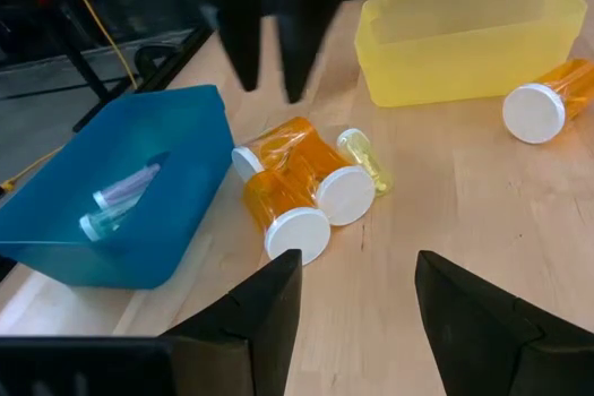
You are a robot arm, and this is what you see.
> If you set the orange bottle at x=547, y=101 next to the blue bin at x=152, y=123 on a table, which would be smaller?
the orange bottle
> If the robot picked up the orange bottle at x=547, y=101 and carried it to the blue bin at x=152, y=123, would that object end up farther from the camera or closer to it than where it started?
farther
> Find the orange bottle at x=547, y=101 in the image. Is the yellow bin at x=454, y=49 to the right or left of it?
left
> Compared with the blue bin at x=152, y=123, which side is the orange bottle at x=547, y=101 on in the image, left or right?
right
